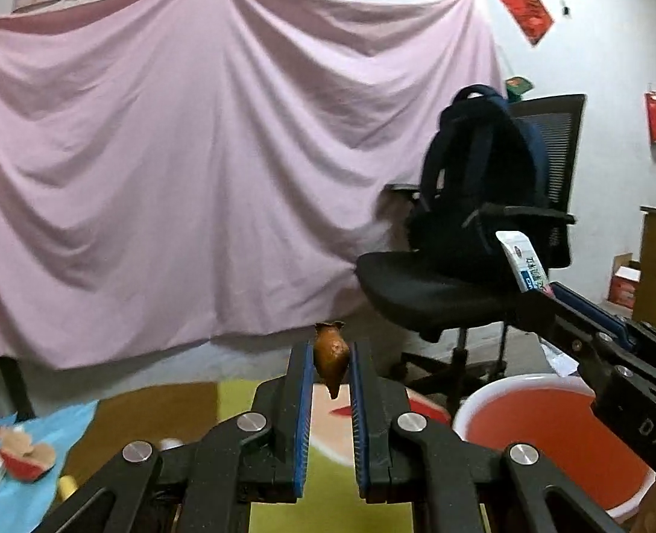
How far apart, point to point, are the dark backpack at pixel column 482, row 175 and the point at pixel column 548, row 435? 20.5 in
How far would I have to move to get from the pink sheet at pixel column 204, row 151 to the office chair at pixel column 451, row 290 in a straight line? 29.2 in
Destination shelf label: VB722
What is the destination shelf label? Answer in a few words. VB722
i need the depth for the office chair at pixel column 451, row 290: 30.1 in
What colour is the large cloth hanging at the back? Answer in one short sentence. The cloth is pale pink.
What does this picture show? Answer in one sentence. A robot gripper holds a small brown object in a room with a hanging cloth, a bag on a chair and a round tub on the floor.
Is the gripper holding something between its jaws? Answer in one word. Yes
